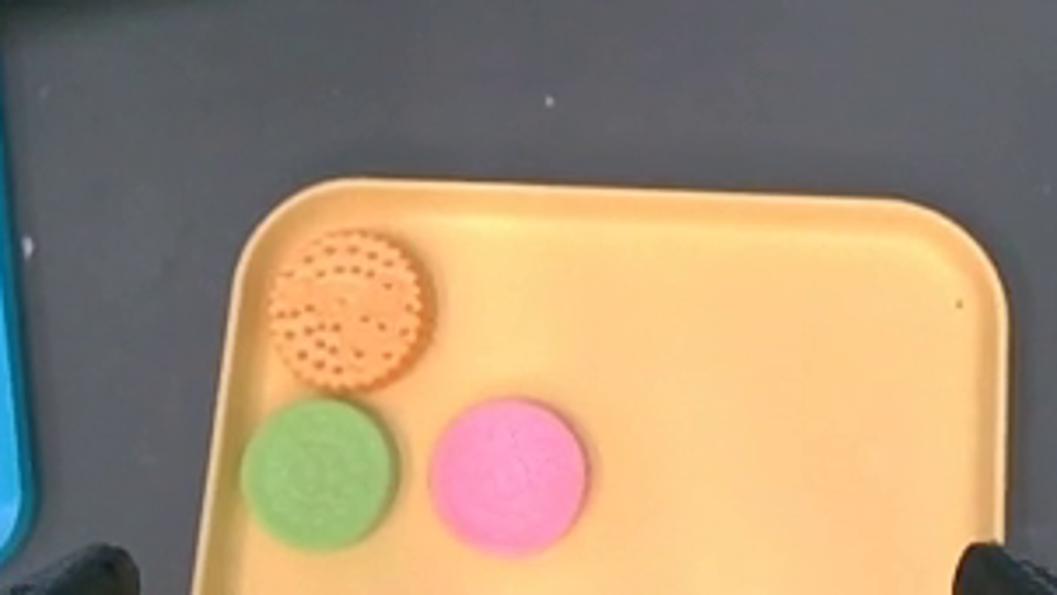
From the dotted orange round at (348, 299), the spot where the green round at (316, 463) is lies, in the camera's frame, 0.8 centimetres left, 4.7 centimetres down and 0.7 centimetres back.
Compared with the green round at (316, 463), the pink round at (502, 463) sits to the right in the photo.
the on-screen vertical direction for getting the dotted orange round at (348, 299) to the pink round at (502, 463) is down
